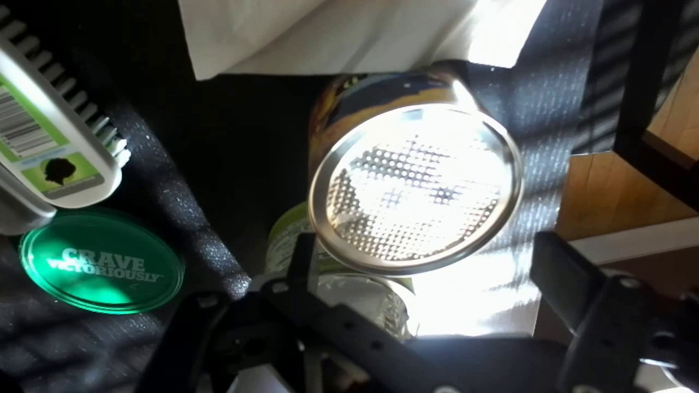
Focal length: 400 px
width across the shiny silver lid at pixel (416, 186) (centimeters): 8.3
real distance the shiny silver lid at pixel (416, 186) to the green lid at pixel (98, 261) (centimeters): 20.1
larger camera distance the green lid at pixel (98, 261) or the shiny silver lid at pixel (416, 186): green lid
